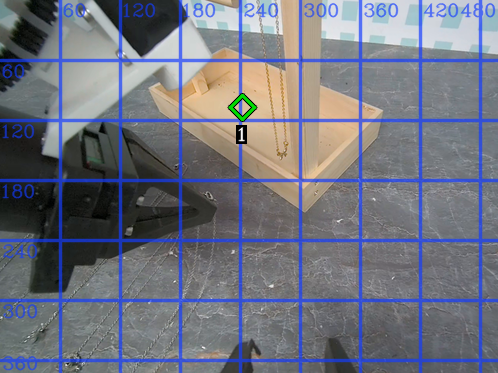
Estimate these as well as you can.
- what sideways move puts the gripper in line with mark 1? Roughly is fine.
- 7 centimeters left
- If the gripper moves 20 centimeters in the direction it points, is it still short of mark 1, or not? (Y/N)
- Y
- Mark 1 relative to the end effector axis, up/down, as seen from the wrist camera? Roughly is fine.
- 5 centimeters up
